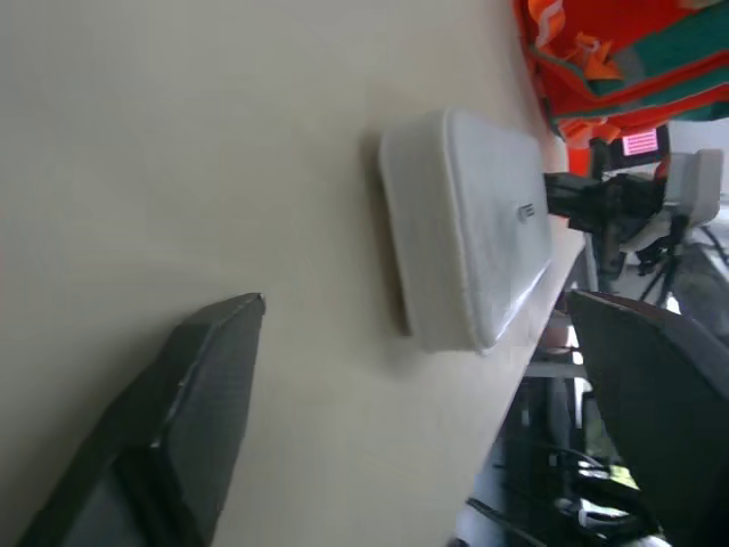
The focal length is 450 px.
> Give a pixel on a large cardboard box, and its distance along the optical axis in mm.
This photo doesn't show any large cardboard box.
